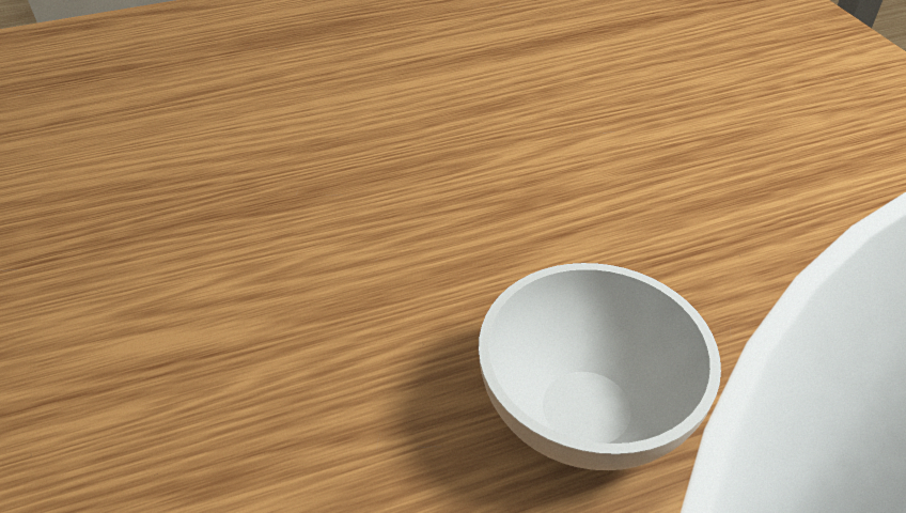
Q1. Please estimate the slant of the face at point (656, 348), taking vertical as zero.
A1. 35 deg

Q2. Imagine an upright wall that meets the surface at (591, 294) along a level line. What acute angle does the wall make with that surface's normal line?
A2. 71 deg

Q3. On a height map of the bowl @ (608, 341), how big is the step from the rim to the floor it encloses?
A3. 0.037 metres

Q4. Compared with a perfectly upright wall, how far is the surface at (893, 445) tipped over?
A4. 7 deg

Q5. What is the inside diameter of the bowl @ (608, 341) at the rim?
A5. 0.077 metres

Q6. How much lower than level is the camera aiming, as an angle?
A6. 45 deg

